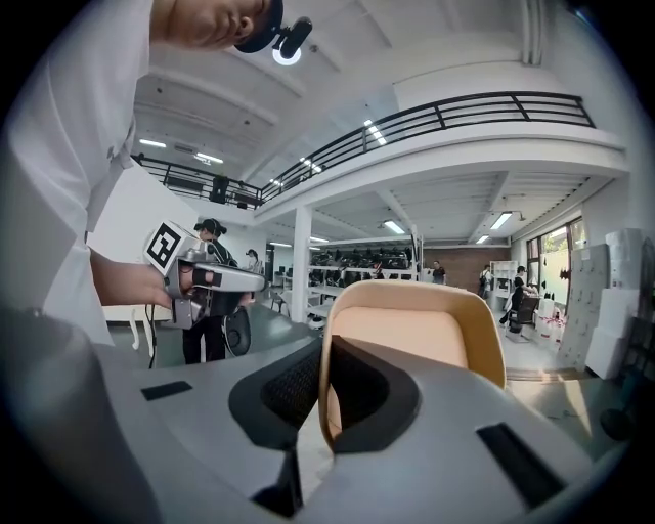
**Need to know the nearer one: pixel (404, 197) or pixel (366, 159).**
Pixel (366, 159).

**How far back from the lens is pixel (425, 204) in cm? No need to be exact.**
284 cm.

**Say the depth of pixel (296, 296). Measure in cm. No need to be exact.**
288 cm.

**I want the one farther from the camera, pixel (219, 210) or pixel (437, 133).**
Pixel (219, 210).

